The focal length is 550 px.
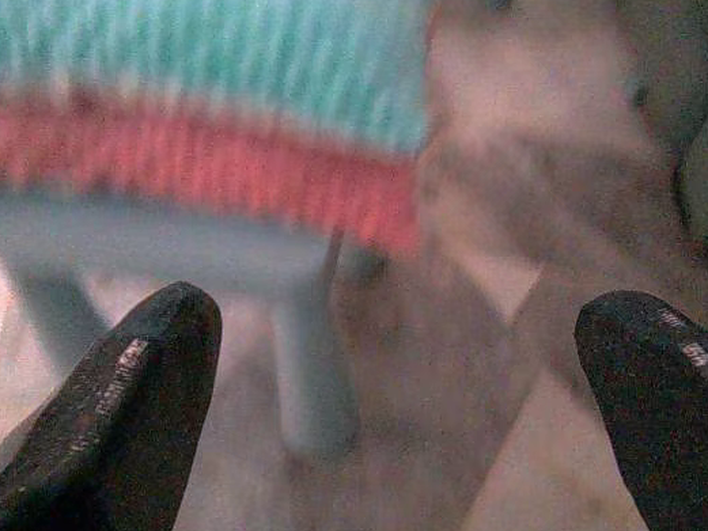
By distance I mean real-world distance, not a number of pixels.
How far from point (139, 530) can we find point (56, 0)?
337 millimetres

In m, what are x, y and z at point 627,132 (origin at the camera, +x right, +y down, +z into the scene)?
(0.471, -0.230, 0.965)

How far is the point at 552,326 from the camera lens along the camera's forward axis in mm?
728

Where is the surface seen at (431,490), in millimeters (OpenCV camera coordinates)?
(82, 240, 589)

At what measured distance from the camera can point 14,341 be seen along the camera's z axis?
710 millimetres

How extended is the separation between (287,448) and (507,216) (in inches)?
18.70

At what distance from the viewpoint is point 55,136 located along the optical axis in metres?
0.376

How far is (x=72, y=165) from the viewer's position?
1.259 feet

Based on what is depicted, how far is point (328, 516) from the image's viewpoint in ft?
1.877

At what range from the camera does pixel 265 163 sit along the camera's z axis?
354 mm

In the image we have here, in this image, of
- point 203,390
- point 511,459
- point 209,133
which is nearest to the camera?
point 203,390

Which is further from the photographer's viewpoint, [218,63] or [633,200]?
[633,200]

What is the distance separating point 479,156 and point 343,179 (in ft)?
2.066

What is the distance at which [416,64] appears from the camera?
31.4 centimetres

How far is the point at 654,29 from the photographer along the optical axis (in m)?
0.936

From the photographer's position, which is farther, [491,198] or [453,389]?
[491,198]

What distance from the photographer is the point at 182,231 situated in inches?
15.71

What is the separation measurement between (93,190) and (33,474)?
0.394 m

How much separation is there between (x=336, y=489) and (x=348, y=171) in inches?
15.12

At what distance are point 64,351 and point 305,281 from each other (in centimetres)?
34.1

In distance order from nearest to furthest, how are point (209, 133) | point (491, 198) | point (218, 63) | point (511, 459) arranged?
point (218, 63) → point (209, 133) → point (511, 459) → point (491, 198)

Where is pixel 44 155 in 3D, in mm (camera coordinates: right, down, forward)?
(-214, -76, 383)

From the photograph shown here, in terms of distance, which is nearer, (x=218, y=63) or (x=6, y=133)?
(x=218, y=63)
